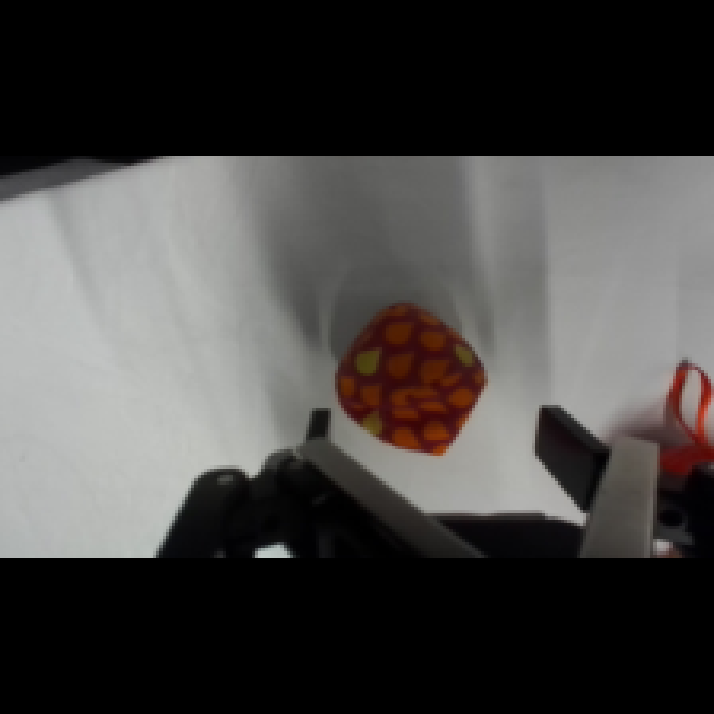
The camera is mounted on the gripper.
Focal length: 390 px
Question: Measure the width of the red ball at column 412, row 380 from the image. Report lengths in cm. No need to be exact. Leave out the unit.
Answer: 6

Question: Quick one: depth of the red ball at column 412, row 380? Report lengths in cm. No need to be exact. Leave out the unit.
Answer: 16

